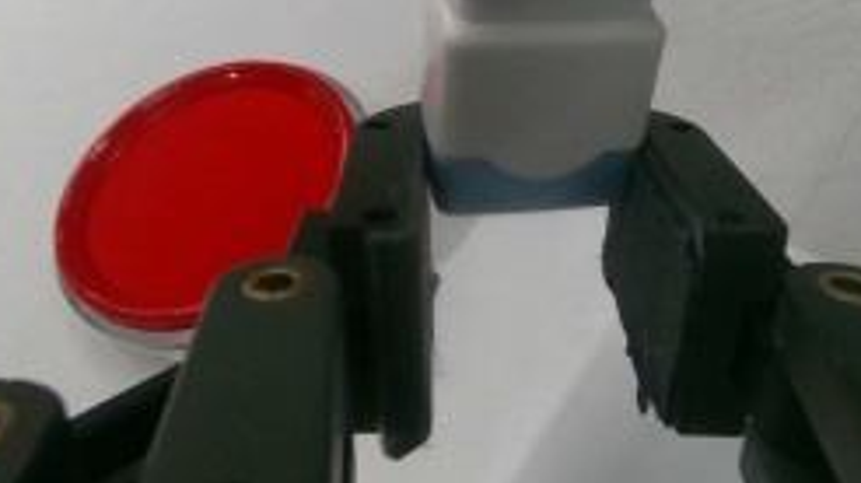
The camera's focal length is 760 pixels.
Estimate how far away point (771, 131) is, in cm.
17.0
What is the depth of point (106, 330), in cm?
16.6
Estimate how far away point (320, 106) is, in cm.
18.4
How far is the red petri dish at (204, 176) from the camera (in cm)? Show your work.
Real size: about 7.7 cm
Opposite edges: (77, 308), (312, 73)
Size in pixels = sqrt((312 - 77)^2 + (308 - 73)^2) = 332 px
Depth = focal length * real size / size in pixels = 760 * 7.7 / 332 = 17.6 cm
